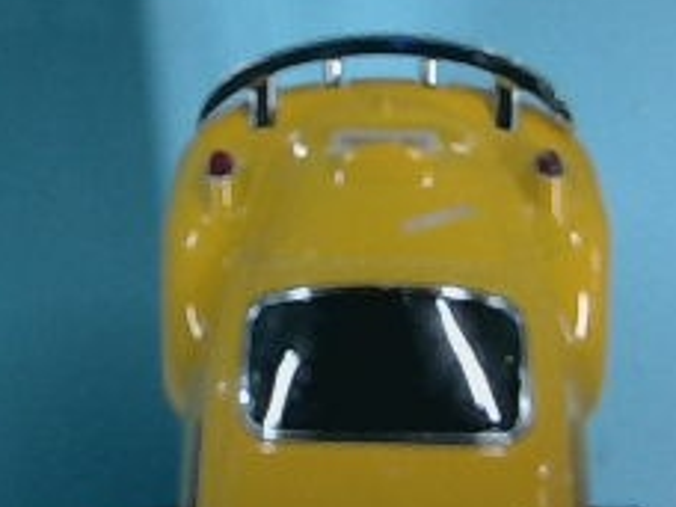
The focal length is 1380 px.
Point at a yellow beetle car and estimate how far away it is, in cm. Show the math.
Location: (383, 235)
Edge pixels: (182, 421), (585, 421)
Apparent span = 585 - 182 = 403 px
Real span ≈ 4.2 cm
Distance from the camera = focal length * real span / apparent span = 1380 * 4.2 / 403 = 14.4 cm
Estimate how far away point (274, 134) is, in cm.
15.1
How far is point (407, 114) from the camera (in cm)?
15.2
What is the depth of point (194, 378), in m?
0.149
